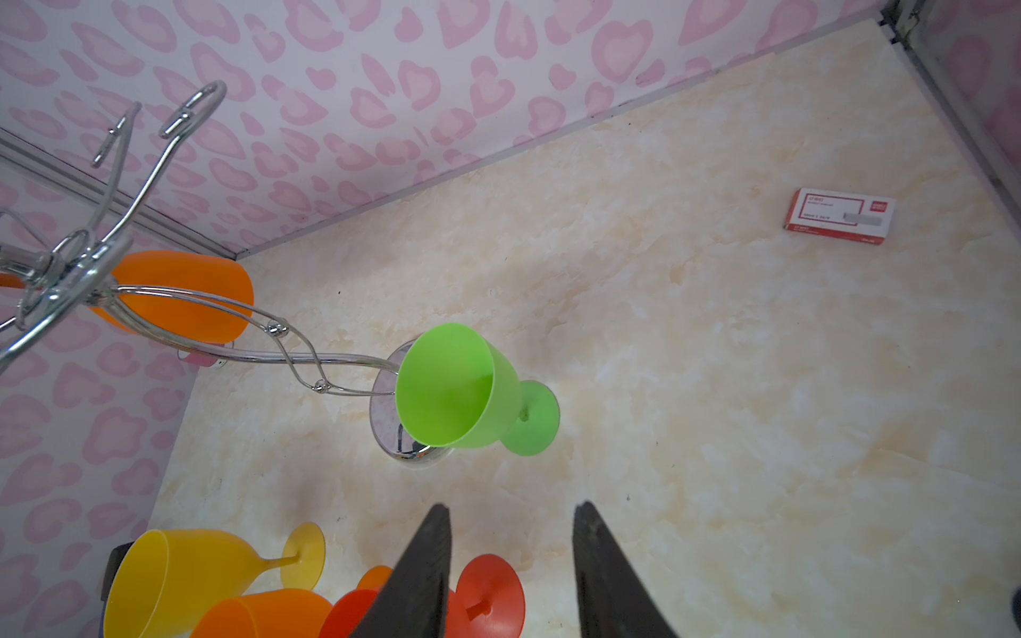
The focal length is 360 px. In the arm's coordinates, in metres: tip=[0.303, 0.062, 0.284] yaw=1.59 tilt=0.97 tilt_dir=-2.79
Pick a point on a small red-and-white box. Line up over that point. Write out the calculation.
Small red-and-white box: at (839, 217)
Going straight down, the gripper lands at: (633, 504)
Error right in the image ≈ 0.213 m
Error up in the image ≈ 0.221 m
Image right, in the arm's axes = (cos(yaw), sin(yaw)) = (cos(1.59), sin(1.59)) = (-0.019, 1.000)
Image up, in the arm's axes = (-sin(yaw), cos(yaw)) = (-1.000, -0.019)
Move = error right × image right + error up × image up = 0.213 × (-0.019, 1.000) + 0.221 × (-1.000, -0.019) = (-0.225, 0.209) m
Target = tip + move = (0.303, 0.062) + (-0.225, 0.209) = (0.078, 0.271) m
Length of the move = √((-0.225)² + 0.209²) = 0.307 m
Lined up already (within 0.02 m)? 0.307 ≥ 0.02, so no
